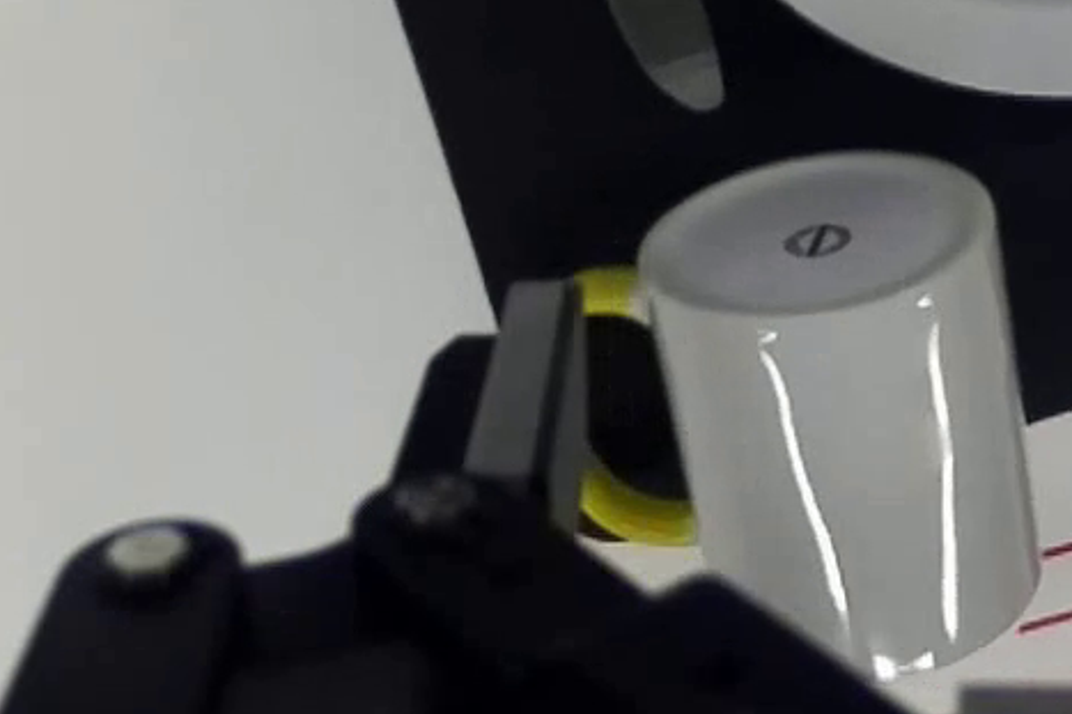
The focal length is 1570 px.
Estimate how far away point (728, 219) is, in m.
0.37
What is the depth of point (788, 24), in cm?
38.1
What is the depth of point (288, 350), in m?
0.39
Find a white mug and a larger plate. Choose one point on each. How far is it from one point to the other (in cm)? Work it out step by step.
White mug: pixel (818, 269), depth ≈ 34.1 cm
Larger plate: pixel (1001, 28), depth ≈ 36.6 cm
Gap in the image plane ≈ 7.0 cm
Depth gap = 36.6 - 34.1 = 2.5 cm
Straight-line distance = √(gap in the image plane² + depth gap²) = √(7.0² + 2.5²) = 7.4 cm
